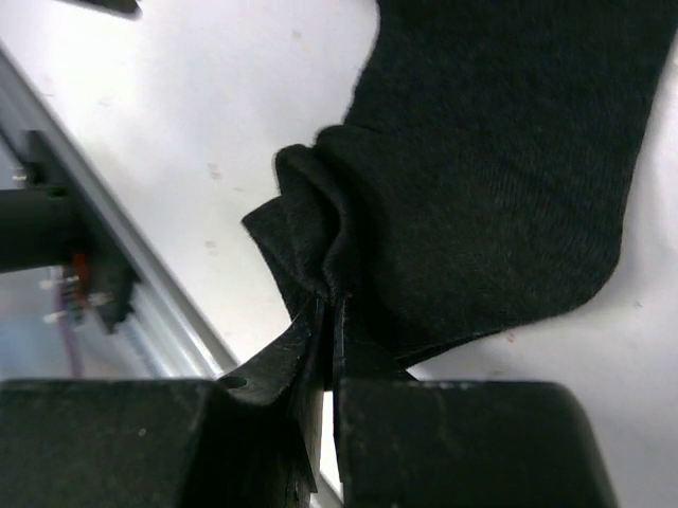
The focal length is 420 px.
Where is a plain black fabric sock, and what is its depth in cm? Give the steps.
Pixel: (462, 203)
Edges: (326, 128), (624, 204)
Apparent size = √((624 − 326)² + (204 − 128)²) = 308 px
Real size ≈ 9.7 cm
Distance from the camera = focal length × real size / apparent size = 420 × 9.7 / 308 = 13.2 cm
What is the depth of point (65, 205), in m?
0.317
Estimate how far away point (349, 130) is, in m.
0.149
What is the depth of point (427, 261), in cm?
13.8
